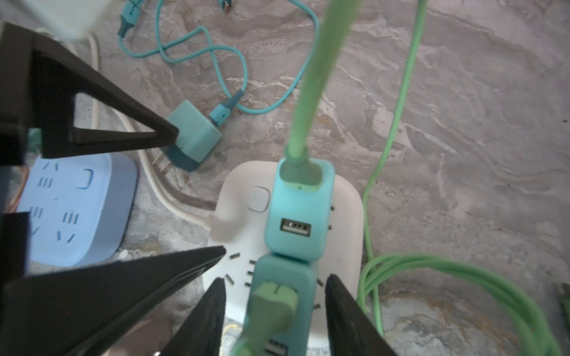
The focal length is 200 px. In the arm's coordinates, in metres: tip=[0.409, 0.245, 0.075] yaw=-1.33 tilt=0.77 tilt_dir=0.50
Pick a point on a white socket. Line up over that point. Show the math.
White socket: pixel (243, 228)
Where the gripper would land: (268, 287)
Error right in the picture ≈ -0.023 m
Error up in the picture ≈ 0.026 m
Picture right, in the arm's axes = (cos(yaw), sin(yaw)) = (cos(-1.33), sin(-1.33)) = (0.238, -0.971)
Picture up, in the arm's axes = (-sin(yaw), cos(yaw)) = (0.971, 0.238)
Move = error right * picture right + error up * picture up = -0.023 * (0.238, -0.971) + 0.026 * (0.971, 0.238) = (0.020, 0.029) m
New position = tip + move = (0.409, 0.245) + (0.020, 0.029) = (0.429, 0.274) m
Length of the move = sqrt(0.020^2 + 0.029^2) = 0.035 m
Already lined up (within 0.02 m)? 0.035 >= 0.02, so no
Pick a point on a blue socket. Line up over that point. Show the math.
Blue socket: pixel (74, 210)
Where the gripper would land: (268, 287)
Error right in the picture ≈ -0.174 m
Error up in the picture ≈ 0.041 m
Picture right, in the arm's axes = (cos(yaw), sin(yaw)) = (cos(-1.33), sin(-1.33)) = (0.238, -0.971)
Picture up, in the arm's axes = (-sin(yaw), cos(yaw)) = (0.971, 0.238)
Move = error right * picture right + error up * picture up = -0.174 * (0.238, -0.971) + 0.041 * (0.971, 0.238) = (-0.002, 0.179) m
New position = tip + move = (0.409, 0.245) + (-0.002, 0.179) = (0.407, 0.424) m
Length of the move = sqrt((-0.002)^2 + 0.179^2) = 0.179 m
Already lined up (within 0.02 m)? 0.179 >= 0.02, so no
